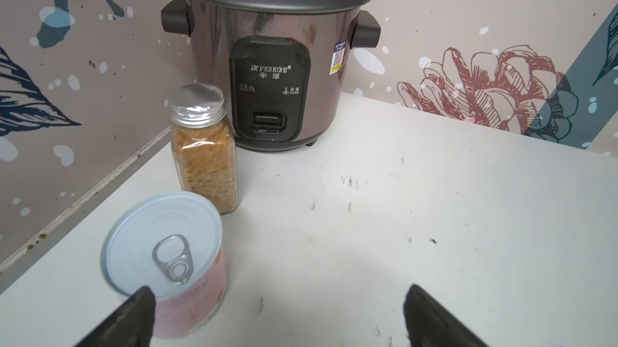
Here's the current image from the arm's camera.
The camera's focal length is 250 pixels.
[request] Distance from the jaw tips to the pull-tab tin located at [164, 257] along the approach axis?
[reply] approximately 0.051 metres
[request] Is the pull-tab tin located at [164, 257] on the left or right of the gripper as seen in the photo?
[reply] left
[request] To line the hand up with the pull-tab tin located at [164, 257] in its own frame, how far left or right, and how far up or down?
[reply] left: 0.071 metres, down: 0.037 metres
